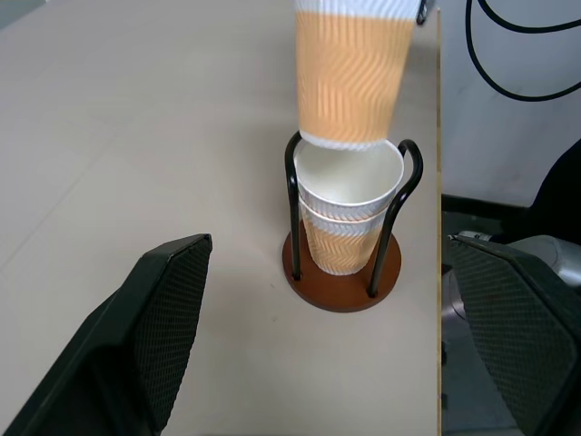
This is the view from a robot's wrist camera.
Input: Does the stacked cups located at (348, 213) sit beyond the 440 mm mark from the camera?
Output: No
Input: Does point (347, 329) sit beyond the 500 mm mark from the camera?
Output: No
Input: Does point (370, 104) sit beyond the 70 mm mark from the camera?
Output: Yes
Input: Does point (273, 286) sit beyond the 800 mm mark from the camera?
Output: No
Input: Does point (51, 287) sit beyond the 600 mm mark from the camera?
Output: No
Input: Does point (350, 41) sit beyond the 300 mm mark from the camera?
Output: No
